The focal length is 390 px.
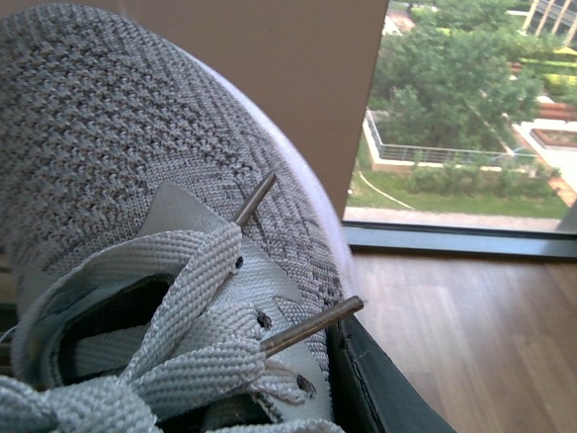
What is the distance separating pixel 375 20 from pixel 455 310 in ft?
2.466

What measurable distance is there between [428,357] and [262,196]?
2.847 ft

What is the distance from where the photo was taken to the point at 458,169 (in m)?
1.041

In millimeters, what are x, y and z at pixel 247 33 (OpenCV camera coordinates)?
(-46, -206, 444)

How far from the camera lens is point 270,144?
10.8 centimetres

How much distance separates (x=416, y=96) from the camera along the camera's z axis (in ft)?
2.988

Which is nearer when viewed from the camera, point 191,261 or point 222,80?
point 191,261

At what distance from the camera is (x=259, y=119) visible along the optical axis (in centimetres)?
11.2

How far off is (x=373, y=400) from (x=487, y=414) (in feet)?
2.786

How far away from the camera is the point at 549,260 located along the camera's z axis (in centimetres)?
109.2

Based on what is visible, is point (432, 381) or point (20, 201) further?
point (432, 381)

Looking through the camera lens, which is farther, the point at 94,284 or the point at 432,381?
the point at 432,381

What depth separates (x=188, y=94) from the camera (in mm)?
109

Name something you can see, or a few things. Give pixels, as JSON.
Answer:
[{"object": "loose laces", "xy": [179, 281]}]

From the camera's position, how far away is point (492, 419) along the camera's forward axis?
735 mm

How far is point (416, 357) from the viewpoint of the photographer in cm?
84.3

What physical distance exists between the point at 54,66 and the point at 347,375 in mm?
112

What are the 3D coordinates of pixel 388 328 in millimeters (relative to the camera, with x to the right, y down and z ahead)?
(232, 260, 901)
